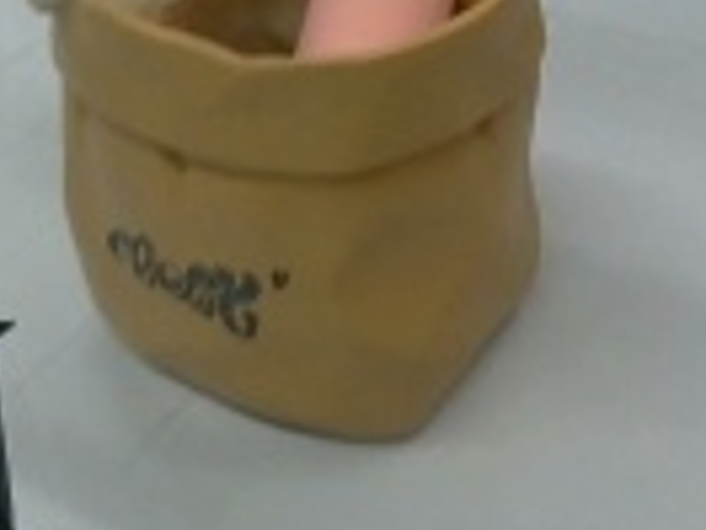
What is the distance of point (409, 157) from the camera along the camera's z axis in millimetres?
167

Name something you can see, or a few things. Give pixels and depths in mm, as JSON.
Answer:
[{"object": "pot", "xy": [296, 216], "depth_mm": 171}]

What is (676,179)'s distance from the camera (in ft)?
0.826

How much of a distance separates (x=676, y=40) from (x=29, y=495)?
19.7 cm

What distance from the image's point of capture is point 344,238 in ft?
0.568

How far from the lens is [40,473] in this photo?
0.205 meters

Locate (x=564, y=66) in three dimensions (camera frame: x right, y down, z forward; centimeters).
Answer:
(5.5, -5.0, 29.4)

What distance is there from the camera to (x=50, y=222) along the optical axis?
262 millimetres

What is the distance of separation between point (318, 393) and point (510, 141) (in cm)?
5.1

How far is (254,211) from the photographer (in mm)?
172

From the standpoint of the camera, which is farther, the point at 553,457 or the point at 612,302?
the point at 612,302

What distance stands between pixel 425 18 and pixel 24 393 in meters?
0.102

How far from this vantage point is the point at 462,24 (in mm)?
158

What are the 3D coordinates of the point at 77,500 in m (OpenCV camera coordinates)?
(-0.046, 0.040, 0.200)

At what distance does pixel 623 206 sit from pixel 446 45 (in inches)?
3.95

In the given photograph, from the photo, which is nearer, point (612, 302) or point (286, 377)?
point (286, 377)

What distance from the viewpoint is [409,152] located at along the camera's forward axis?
167 mm
